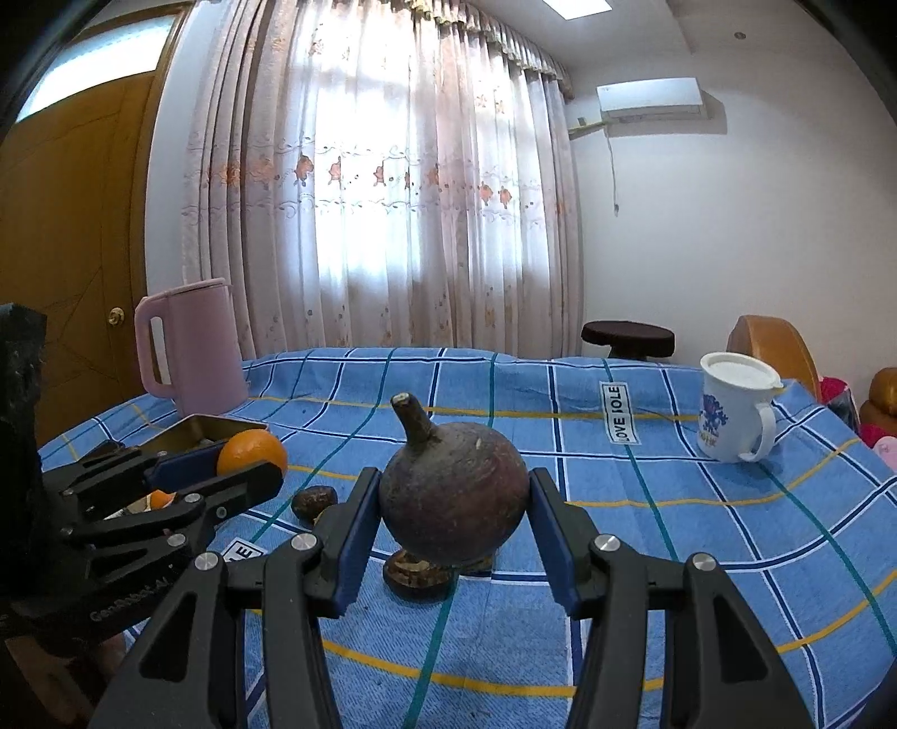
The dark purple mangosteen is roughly 0.046 meters across.
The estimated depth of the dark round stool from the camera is 1.765 meters.
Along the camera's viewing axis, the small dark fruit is 0.239 meters out.
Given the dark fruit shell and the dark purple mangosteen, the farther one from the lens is the dark fruit shell.
